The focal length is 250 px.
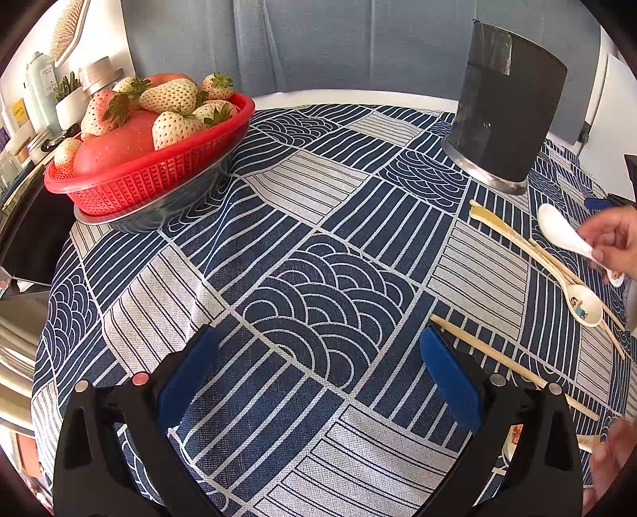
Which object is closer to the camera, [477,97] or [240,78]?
[477,97]

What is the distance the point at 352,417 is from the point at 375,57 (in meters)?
0.444

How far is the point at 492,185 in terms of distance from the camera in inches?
7.56

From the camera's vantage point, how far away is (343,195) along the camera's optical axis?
0.568 ft

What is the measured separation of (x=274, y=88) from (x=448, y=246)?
1.151 feet

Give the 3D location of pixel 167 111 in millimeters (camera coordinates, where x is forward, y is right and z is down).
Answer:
(95, -80, -78)

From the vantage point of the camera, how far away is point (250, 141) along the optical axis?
0.727 feet

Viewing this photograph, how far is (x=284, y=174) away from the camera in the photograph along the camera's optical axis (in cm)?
18.9

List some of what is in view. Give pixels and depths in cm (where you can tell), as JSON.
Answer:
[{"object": "white spoon", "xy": [557, 231]}, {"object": "cream spoon", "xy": [585, 306]}, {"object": "tall black holder", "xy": [506, 119], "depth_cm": 14.3}, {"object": "wooden spoon", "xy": [494, 223], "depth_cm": 15.5}]

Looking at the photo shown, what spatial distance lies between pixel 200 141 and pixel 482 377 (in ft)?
0.538

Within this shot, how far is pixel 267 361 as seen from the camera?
10.6 cm

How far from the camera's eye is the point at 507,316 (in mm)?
115

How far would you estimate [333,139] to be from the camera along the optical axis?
0.226 meters

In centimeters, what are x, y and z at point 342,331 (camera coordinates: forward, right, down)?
(11.5, 1.2, 3.6)

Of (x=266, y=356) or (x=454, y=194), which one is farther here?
(x=454, y=194)

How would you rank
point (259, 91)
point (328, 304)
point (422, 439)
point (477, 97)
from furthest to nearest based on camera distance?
point (259, 91)
point (477, 97)
point (328, 304)
point (422, 439)

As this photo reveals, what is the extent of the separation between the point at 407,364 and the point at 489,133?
21.3 cm

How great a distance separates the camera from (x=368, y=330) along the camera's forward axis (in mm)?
115
